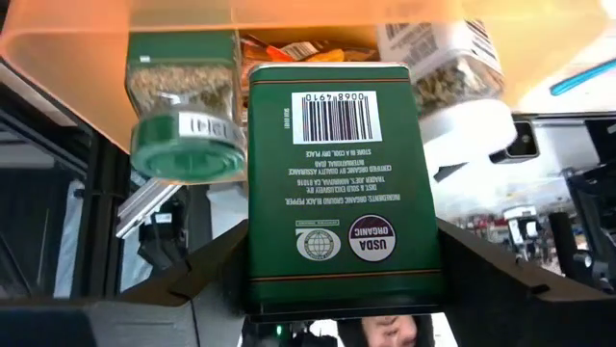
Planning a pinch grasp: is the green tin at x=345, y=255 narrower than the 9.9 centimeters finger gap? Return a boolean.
True
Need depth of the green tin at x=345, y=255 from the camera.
8.5 centimeters.
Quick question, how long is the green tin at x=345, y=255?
7.5 centimeters.
